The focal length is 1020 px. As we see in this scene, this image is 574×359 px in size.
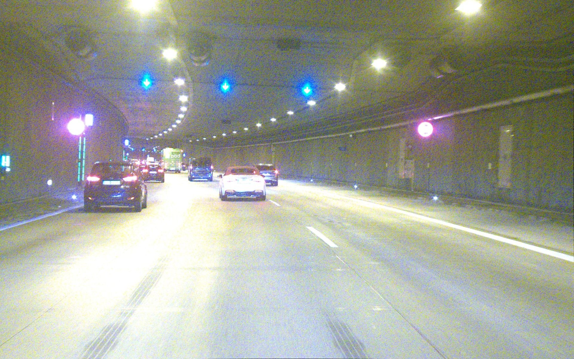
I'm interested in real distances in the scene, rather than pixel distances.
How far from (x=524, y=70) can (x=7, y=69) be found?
1558cm

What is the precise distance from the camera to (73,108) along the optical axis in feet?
141

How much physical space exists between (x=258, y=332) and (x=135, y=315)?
1.60 meters

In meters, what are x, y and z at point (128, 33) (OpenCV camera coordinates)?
(-5.41, -4.87, 35.27)

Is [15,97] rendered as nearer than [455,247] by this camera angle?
No

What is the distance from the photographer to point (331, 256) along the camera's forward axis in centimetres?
1683

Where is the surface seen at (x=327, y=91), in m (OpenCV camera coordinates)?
(2.00, -3.95, 48.43)

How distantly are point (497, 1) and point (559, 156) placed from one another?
9927 millimetres

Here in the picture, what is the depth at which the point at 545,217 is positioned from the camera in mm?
27672

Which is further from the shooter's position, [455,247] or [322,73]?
[322,73]

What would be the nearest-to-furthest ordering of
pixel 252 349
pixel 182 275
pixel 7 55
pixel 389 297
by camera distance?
pixel 252 349
pixel 389 297
pixel 182 275
pixel 7 55

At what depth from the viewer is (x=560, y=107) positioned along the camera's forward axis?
29831mm

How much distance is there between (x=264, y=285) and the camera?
41.8 feet

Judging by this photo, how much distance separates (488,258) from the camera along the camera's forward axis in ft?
55.0

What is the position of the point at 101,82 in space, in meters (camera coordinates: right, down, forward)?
(-8.47, -4.27, 47.26)

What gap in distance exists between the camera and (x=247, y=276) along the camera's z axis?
13.9 metres

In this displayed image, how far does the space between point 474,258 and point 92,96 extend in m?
35.8

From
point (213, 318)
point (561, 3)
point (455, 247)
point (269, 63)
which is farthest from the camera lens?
point (269, 63)

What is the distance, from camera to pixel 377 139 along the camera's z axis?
62867mm

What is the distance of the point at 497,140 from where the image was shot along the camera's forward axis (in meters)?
36.7

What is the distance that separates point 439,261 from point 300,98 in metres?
38.7

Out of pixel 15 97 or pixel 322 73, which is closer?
pixel 15 97

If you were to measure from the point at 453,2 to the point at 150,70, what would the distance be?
2338 cm
